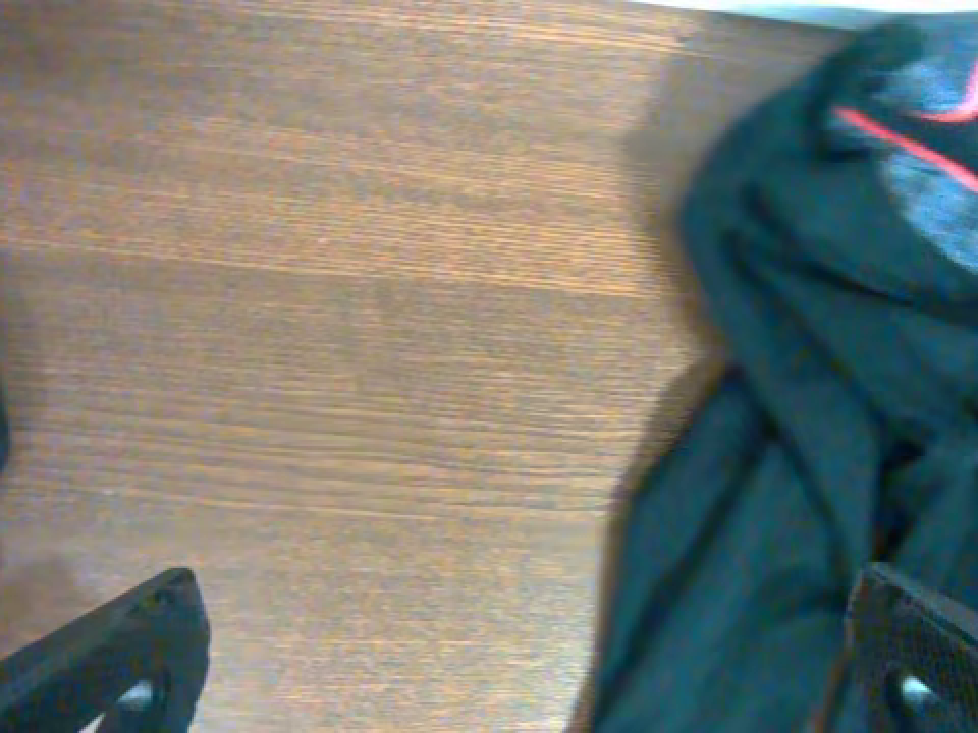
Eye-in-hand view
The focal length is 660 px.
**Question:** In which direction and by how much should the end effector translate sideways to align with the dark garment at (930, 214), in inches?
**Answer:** right by 6.9

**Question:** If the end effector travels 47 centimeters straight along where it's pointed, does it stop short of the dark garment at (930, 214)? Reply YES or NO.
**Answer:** NO

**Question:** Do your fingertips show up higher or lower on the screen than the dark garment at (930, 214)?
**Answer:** lower

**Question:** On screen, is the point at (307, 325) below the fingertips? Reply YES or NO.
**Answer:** NO

